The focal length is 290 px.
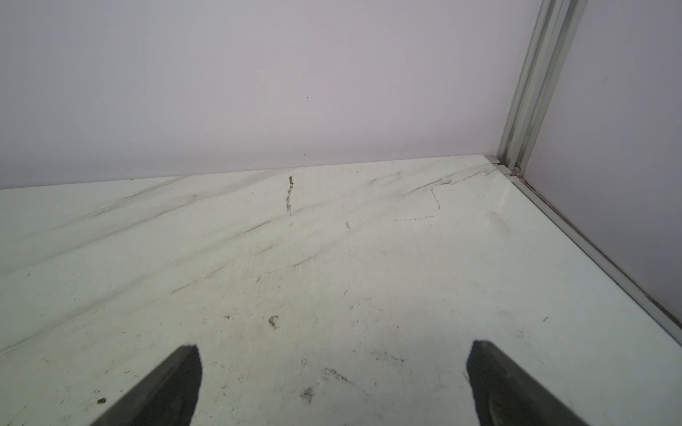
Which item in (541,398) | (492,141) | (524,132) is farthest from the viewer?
(492,141)

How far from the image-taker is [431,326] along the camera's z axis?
0.220 metres

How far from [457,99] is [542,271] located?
0.238 metres

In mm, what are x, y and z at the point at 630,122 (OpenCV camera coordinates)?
(284, -84, 286)

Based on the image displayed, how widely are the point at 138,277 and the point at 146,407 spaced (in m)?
0.227

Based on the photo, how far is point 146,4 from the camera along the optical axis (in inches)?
11.49

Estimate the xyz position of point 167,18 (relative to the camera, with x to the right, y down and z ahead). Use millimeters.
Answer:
(-196, -204, 301)

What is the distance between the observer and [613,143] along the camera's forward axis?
0.996 ft

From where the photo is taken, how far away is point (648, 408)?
0.594ft

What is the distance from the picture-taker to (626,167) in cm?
29.4

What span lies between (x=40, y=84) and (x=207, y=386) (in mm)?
396

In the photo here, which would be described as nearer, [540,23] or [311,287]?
[311,287]

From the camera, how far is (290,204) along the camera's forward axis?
33.1cm

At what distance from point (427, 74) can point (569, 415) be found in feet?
1.229

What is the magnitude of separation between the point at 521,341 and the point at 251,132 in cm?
36.2

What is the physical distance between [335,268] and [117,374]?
6.69 inches

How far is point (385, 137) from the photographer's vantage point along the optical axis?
415 millimetres

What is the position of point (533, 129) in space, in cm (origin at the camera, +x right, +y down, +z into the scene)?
(26.6, -10.8, 39.9)

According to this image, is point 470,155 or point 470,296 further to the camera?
point 470,155

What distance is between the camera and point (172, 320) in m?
0.222

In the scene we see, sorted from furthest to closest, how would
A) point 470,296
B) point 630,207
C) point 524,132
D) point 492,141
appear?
point 492,141 → point 524,132 → point 630,207 → point 470,296

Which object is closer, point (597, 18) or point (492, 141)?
point (597, 18)

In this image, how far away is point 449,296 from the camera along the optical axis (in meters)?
0.238
